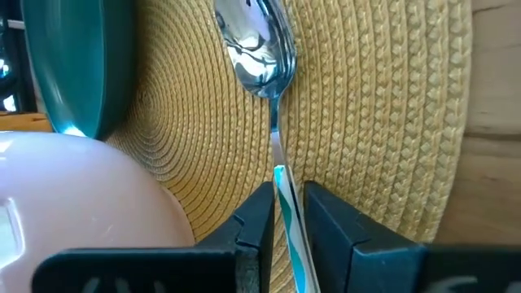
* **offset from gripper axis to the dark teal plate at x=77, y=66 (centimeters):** 18.9 left, 4.1 up
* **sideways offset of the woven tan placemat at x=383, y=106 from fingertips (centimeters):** 2.6 right
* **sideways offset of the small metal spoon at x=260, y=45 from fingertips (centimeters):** 1.3 left
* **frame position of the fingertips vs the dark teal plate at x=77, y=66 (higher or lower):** lower
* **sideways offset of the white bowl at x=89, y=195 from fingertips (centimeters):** 8.8 left
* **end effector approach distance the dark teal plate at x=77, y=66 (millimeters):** 163
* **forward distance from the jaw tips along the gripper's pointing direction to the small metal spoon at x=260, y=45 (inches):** 0.7
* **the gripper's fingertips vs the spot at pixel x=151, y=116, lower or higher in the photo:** lower
